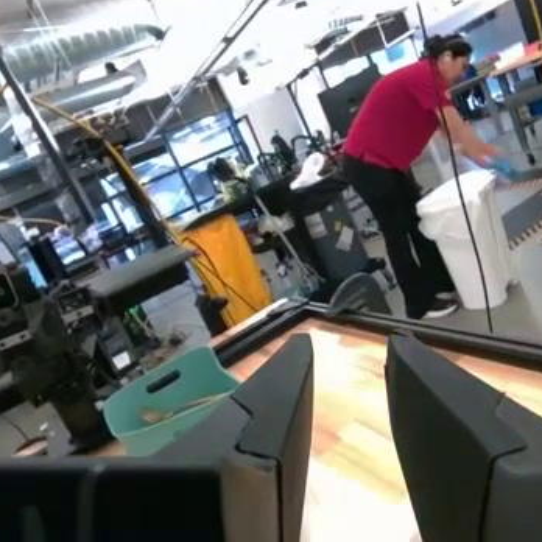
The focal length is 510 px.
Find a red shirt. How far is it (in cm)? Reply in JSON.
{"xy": [397, 120], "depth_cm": 223.1}
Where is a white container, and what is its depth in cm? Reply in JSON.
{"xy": [439, 207], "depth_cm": 229.0}
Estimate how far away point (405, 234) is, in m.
2.490
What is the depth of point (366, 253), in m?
3.324
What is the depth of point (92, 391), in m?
0.687
